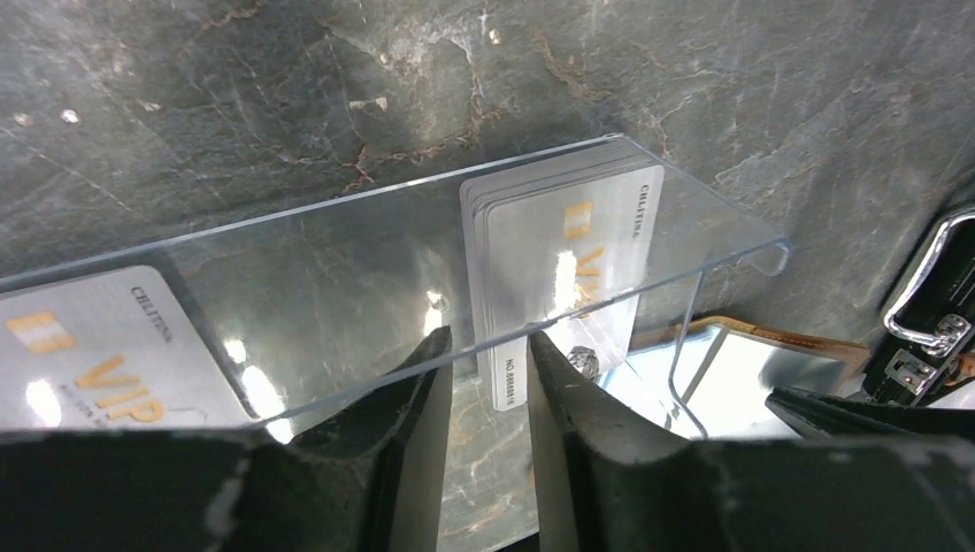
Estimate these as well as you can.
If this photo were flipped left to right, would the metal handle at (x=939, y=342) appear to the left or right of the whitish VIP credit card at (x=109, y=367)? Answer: left
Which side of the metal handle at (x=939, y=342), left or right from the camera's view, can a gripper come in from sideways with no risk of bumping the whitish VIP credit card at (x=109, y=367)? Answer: right
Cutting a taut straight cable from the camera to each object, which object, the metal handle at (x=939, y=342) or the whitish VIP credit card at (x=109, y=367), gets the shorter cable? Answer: the whitish VIP credit card
